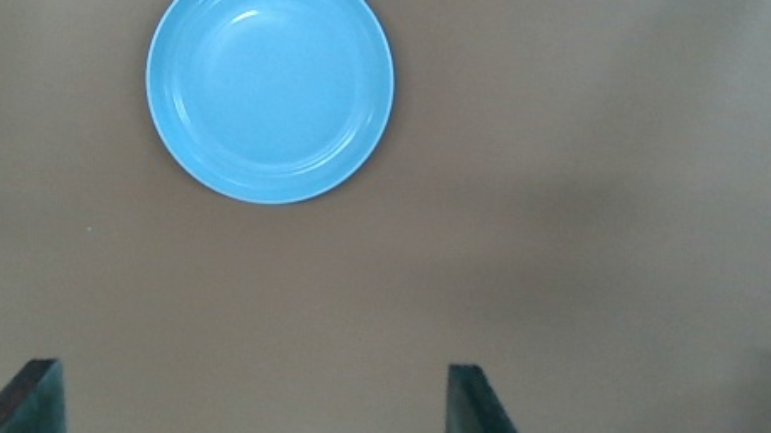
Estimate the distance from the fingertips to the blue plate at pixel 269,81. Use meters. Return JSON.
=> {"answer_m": 0.397}
